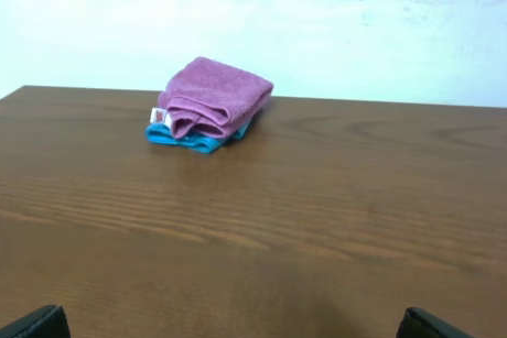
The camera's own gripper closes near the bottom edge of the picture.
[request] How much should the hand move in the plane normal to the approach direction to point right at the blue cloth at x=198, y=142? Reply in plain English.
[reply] It's 40 mm to the left and 66 mm down.
